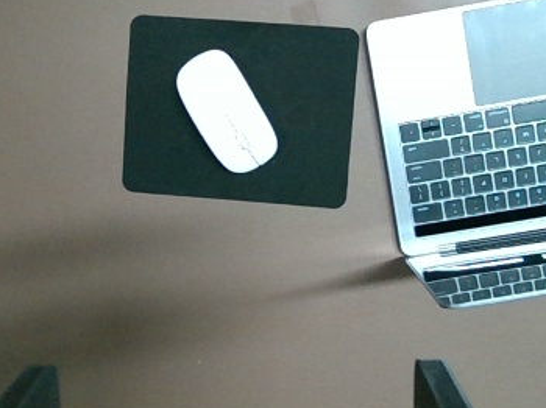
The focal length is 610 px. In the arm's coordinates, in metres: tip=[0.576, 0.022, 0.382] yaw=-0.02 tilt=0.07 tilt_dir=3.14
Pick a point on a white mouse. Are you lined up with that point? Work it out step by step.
White mouse: pixel (216, 94)
Going straight down, the gripper lands at: (298, 178)
Gap right in the picture ≈ -0.070 m
Gap up in the picture ≈ 0.078 m
Picture right, in the arm's axes = (cos(yaw), sin(yaw)) = (cos(-0.02), sin(-0.02)) = (1.000, -0.020)
Picture up, in the arm's axes = (-sin(yaw), cos(yaw)) = (0.020, 1.000)
Move = gap right × picture right + gap up × picture up = -0.070 × (1.000, -0.020) + 0.078 × (0.020, 1.000) = (-0.068, 0.079) m
Goal = tip + move = (0.576, 0.022) + (-0.068, 0.079) = (0.508, 0.101) m
Distance to move = √((-0.068)² + 0.079²) = 0.104 m
Lined up (within 0.02 m)? 0.104 ≥ 0.02, so no
